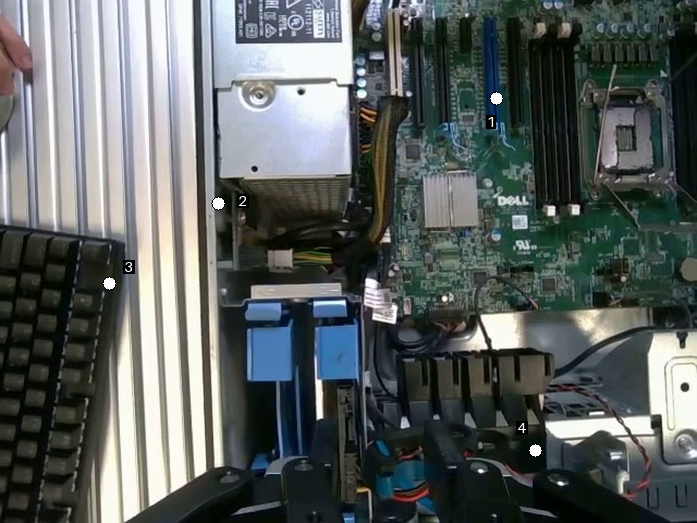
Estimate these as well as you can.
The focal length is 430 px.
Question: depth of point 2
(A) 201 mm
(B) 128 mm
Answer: (A)

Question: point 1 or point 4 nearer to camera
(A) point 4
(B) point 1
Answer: (A)

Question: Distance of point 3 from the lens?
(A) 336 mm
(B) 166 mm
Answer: (A)

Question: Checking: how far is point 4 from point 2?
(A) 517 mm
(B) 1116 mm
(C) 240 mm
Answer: (C)

